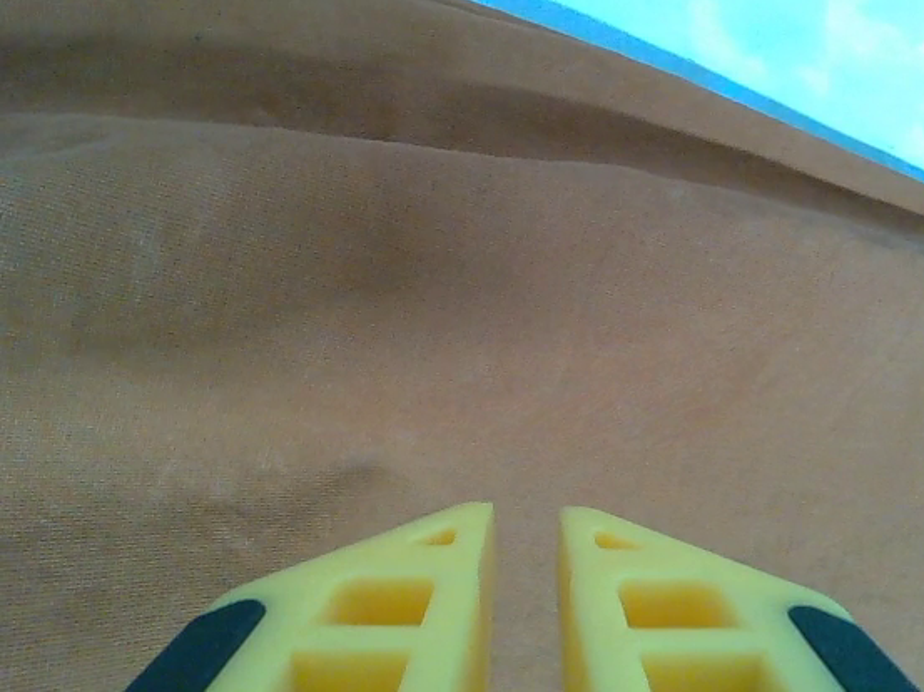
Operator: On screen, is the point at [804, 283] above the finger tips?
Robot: yes
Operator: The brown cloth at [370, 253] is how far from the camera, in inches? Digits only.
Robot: 6.9
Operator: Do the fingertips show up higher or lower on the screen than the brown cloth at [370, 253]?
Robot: lower
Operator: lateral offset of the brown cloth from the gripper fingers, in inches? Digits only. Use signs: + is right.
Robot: -1.7
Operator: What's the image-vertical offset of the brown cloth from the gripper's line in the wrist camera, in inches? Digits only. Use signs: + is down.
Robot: -0.2
